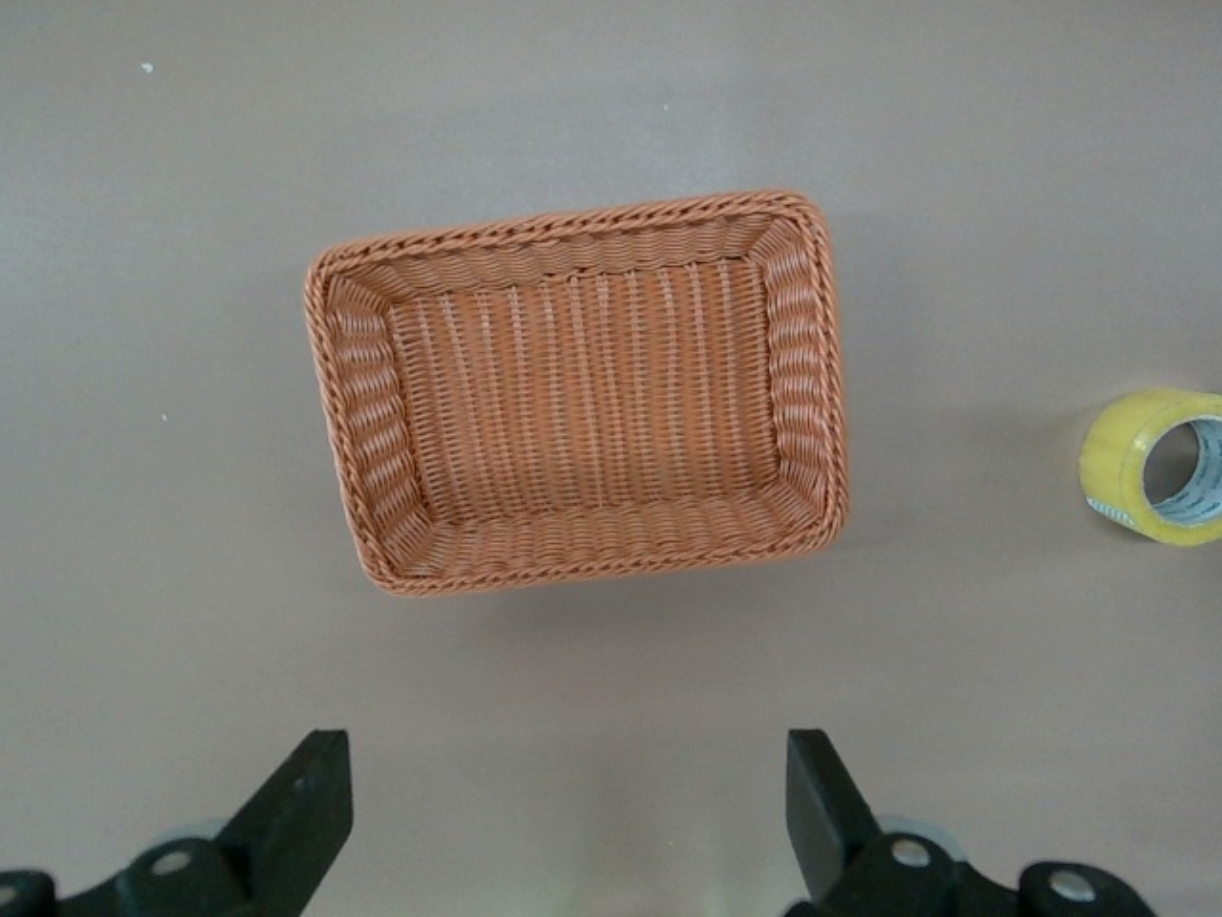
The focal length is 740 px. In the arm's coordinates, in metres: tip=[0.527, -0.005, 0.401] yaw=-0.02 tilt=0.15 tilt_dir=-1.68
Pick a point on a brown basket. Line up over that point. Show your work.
Brown basket: pixel (596, 392)
Where the gripper would land: (609, 425)
Gap right in the picture ≈ -0.009 m
Gap up in the picture ≈ 0.025 m
Picture right, in the arm's axes = (cos(yaw), sin(yaw)) = (cos(-0.02), sin(-0.02)) = (1.000, -0.020)
Picture up, in the arm's axes = (-sin(yaw), cos(yaw)) = (0.020, 1.000)
Move = gap right · picture right + gap up · picture up = -0.009 · (1.000, -0.020) + 0.025 · (0.020, 1.000) = (-0.008, 0.025) m
Goal = tip + move = (0.527, -0.005) + (-0.008, 0.025) = (0.519, 0.020) m
Distance to move = √((-0.008)² + 0.025²) = 0.026 m
Lined up already (within 0.02 m)? 0.026 ≥ 0.02, so no
